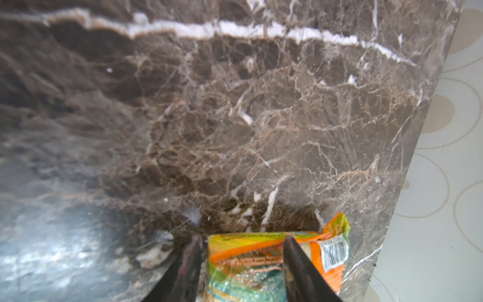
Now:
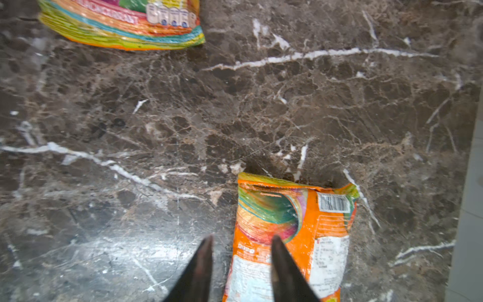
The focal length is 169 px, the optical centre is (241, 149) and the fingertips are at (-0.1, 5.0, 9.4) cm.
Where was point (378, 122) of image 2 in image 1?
[357, 145]
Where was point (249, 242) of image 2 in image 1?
out of view
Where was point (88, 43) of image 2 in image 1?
out of view
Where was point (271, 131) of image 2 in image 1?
[222, 176]
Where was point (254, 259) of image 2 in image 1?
out of view
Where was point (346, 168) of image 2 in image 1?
[318, 207]
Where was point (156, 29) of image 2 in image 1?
out of view
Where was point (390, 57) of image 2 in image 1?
[383, 59]
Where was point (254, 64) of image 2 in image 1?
[187, 30]
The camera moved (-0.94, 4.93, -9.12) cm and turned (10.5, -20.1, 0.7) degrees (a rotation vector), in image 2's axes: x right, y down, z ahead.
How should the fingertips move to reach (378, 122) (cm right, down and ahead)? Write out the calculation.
Same point in image 1: (357, 145)
Lens distortion: small
With the camera's turn undone = (357, 145) rotated by (-10.5, 20.1, -0.7) degrees = (482, 179)
Disparity in x = 482 − 378 = 104 px
Pixels from centre = 482 − 241 = 241 px
Depth = (focal length × move right − pixels from centre × move ahead) ÷ disparity = (169 × (-0.94) − 241 × (-9.12)) ÷ 104 = (-158.86 − (-2197.92)) ÷ 104 = 2039.06 ÷ 104 = 19.6 cm
Right of the camera ≈ 16.0 cm
Down from the camera ≈ -3.0 cm
Offset = (right, down, depth) − fingertips = (16.0, -3.0, 19.6) − (-0.1, 5.0, 9.4) = (16.1, -8.0, 10.2) cm
Would closing now pinch that exact spot? no
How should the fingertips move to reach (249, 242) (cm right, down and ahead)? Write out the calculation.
Same point in image 1: out of view, so can't triangulate
Depth by eye ≈ 14.9 cm
Right of the camera ≈ 0.8 cm
Down from the camera ≈ 7.7 cm
Offset = (right, down, depth) − fingertips = (0.8, 7.7, 14.9) − (-0.1, 5.0, 9.4) = (0.9, 2.7, 5.5) cm
Would closing now pinch that exact spot? no
